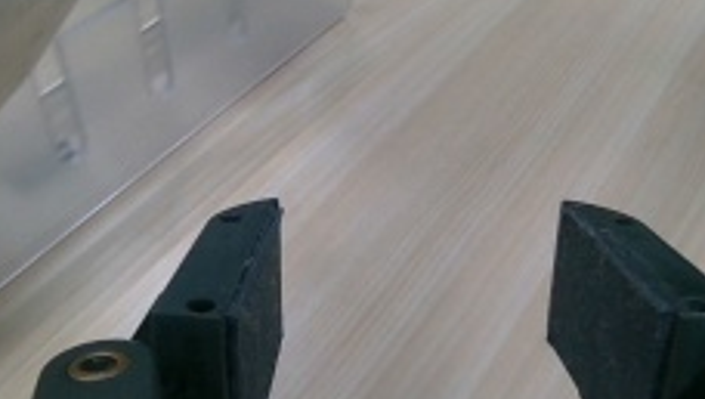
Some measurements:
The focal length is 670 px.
> the depth at the rack at (183,17)? Measure in cm. Roughly is fine. Tell me briefly.
It's about 23 cm away.
> Would you say the point at (703,286) lies more than 6.3 cm from where the camera is?
Yep
> Between the point at (20,270) and the point at (344,134), how much farther out is the latter? Measure in cm. Roughly is fine. Tell me briefly.
That's about 5 cm.
> Checking: how far is the point at (452,168) from my camera right now? Measure in cm. Roughly is fine. Tell me briefly.
It's 26 cm away.
> Please verify whether the lens is less than 15 cm from the point at (561,4).
Nope
